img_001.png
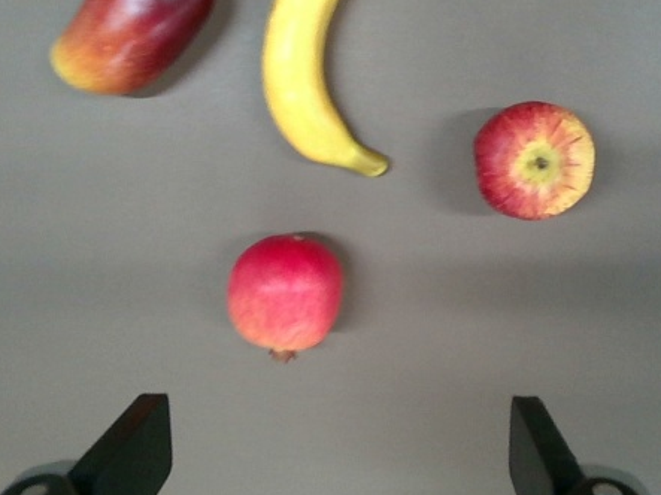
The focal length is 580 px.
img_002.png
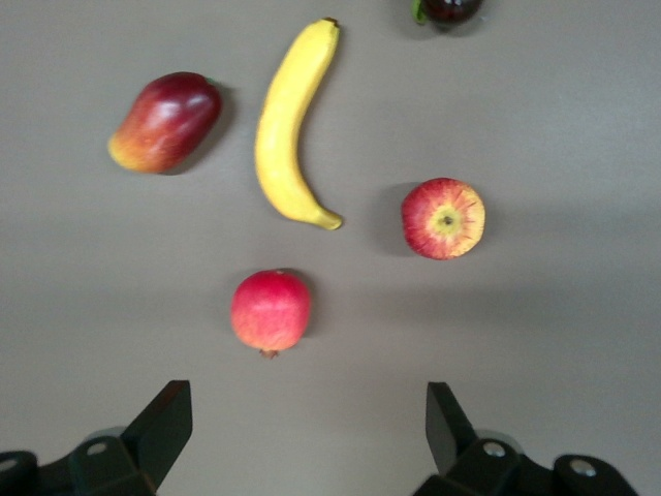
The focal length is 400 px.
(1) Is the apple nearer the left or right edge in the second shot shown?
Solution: Right.
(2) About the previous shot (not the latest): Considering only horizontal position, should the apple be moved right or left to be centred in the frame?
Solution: Left.
